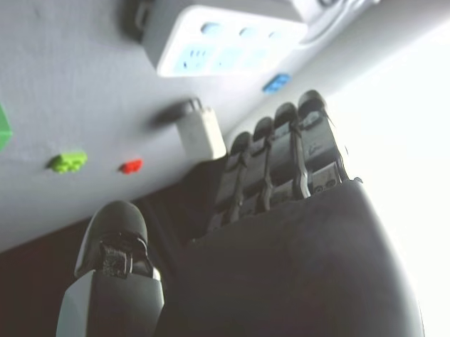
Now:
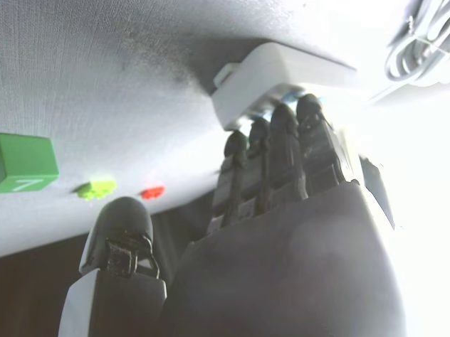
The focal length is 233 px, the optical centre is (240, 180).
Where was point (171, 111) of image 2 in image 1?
[108, 64]
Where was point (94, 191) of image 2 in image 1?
[65, 164]
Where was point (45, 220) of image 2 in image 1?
[33, 203]
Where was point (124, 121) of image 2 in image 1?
[64, 79]
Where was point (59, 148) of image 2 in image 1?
[12, 113]
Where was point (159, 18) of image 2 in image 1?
out of view
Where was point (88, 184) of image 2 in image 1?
[58, 157]
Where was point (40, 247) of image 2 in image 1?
[40, 238]
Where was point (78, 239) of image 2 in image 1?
[76, 227]
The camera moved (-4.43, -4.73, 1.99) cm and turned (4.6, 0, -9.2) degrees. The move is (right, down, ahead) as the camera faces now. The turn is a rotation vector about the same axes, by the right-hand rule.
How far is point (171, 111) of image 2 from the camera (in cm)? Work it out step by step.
Match in image 1: (108, 64)
Lens distortion: small
Corrected for the turn = (108, 64) rotated by (-4.6, 0, 9.2) degrees = (131, 68)
Disparity in y = 68 - 111 = -43 px
Pixels from centre = 68 - 180 = -112 px
Depth = (focal length · move down - pixels from centre · move ahead) / disparity = (233 · (-4.73) - (-112) · 1.99) / (-43) = (-1102.09 - (-222.88)) / (-43) = -879.21 / (-43) = 20.4 cm
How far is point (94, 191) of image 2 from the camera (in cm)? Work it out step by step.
Match in image 1: (65, 164)
Lens distortion: small
Corrected for the turn = (65, 164) rotated by (-4.6, 0, 9.2) degrees = (70, 155)
Disparity in y = 155 - 191 = -36 px
Pixels from centre = 155 - 180 = -25 px
Depth = (focal length · move down - pixels from centre · move ahead) / disparity = (233 · (-4.73) - (-25) · 1.99) / (-36) = (-1102.09 - (-49.75)) / (-36) = -1052.34 / (-36) = 29.2 cm
